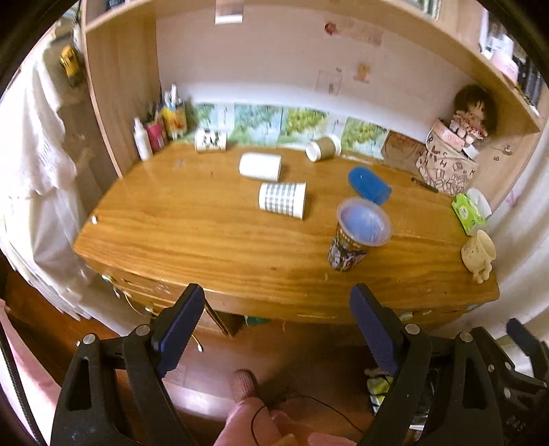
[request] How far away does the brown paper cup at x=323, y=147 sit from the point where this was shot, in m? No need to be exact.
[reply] I'd estimate 0.52 meters.
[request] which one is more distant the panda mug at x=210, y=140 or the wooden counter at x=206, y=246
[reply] The panda mug lies farther out.
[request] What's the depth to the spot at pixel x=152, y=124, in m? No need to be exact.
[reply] I'd say 0.48 meters.
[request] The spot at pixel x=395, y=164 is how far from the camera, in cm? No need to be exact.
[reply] About 61 centimeters.
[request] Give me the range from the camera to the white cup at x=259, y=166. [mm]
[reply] Roughly 444 millimeters from the viewpoint.
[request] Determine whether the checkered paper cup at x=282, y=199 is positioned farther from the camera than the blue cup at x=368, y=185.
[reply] No.
